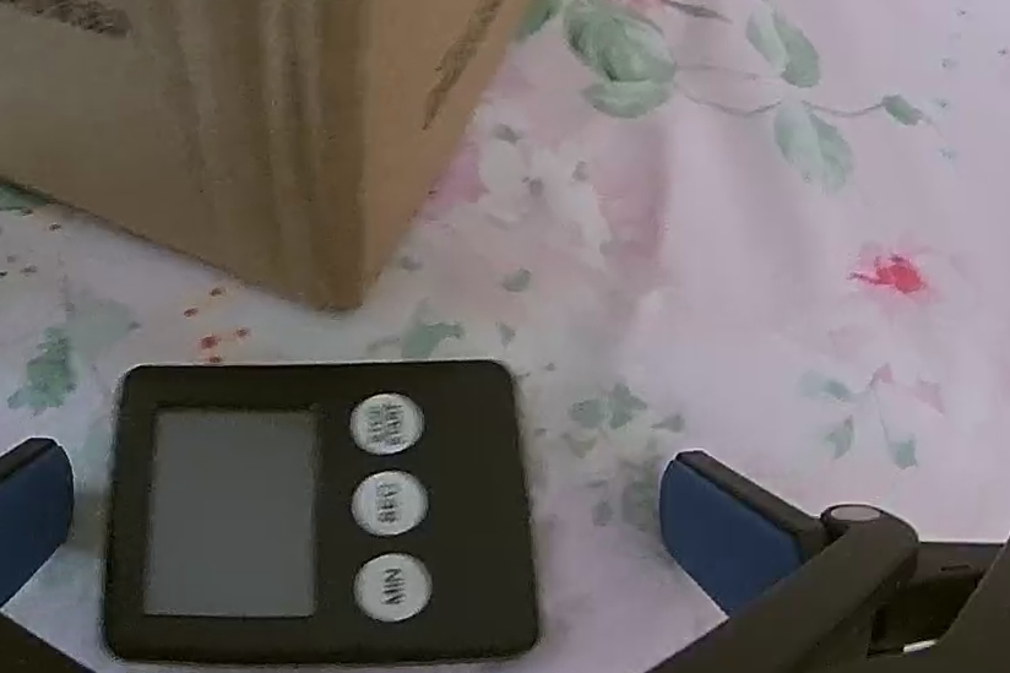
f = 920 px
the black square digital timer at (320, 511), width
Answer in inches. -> Around 3 inches across.
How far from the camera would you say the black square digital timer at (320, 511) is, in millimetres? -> Approximately 139 millimetres.
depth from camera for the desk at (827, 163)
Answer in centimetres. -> Roughly 19 centimetres from the viewpoint.
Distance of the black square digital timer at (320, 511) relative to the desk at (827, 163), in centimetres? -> The distance is about 14 centimetres.
